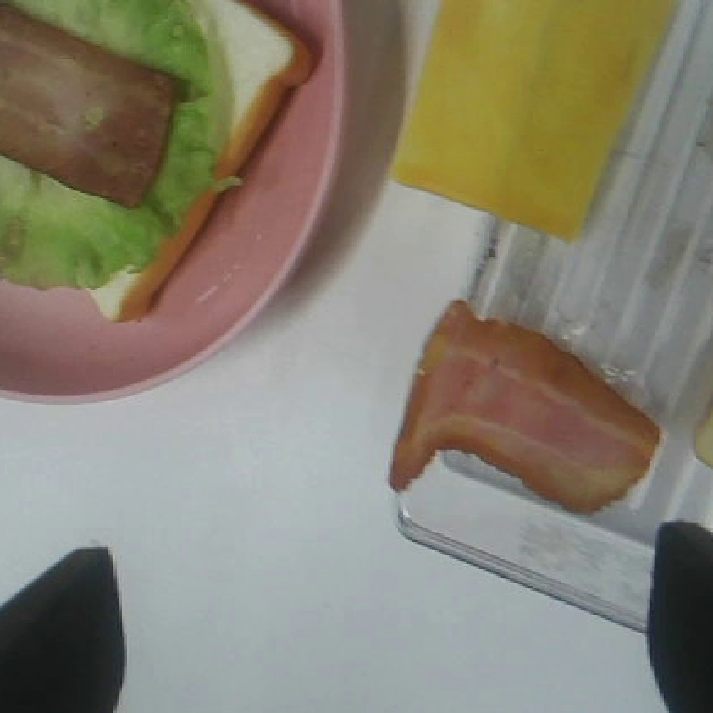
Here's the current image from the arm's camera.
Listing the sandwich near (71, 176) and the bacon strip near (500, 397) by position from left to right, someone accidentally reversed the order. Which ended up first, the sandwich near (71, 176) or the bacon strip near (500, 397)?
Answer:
The bacon strip
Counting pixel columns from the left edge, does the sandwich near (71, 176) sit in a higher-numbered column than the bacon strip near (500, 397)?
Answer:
No
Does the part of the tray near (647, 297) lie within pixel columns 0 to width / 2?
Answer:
No
